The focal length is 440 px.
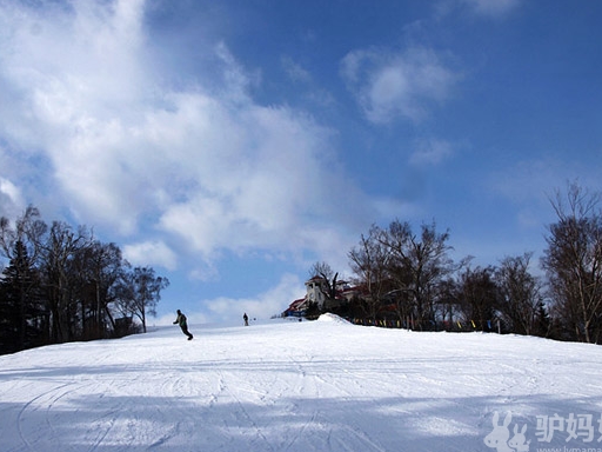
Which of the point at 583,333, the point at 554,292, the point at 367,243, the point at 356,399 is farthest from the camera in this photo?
the point at 367,243

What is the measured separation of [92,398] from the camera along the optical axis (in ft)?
24.4

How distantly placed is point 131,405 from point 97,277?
4504 centimetres

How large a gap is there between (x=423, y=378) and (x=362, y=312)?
194 feet

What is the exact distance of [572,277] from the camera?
39.0 metres

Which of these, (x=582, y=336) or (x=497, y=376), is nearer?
(x=497, y=376)

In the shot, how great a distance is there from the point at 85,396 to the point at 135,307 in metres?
61.9

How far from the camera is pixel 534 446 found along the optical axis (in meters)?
5.18

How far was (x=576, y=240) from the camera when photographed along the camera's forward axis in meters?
36.4

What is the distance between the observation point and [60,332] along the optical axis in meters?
43.4

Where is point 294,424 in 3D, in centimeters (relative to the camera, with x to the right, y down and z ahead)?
(-9, 267, 591)

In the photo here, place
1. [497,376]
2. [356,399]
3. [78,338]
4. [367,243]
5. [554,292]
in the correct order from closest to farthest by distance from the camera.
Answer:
[356,399] → [497,376] → [78,338] → [554,292] → [367,243]

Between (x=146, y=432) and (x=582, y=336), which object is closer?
(x=146, y=432)

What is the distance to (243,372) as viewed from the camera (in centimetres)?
1010

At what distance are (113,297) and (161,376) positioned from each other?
5234cm

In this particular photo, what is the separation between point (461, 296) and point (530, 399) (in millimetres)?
57612

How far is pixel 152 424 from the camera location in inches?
233

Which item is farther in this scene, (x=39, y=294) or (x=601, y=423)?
(x=39, y=294)

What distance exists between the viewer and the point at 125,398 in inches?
292

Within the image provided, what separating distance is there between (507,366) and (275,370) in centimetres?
544

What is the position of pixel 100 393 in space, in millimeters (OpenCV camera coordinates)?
(-3636, 3039, 7793)

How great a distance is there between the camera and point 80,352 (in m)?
16.7

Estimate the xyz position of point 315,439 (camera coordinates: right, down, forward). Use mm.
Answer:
(173, 2577, 5312)
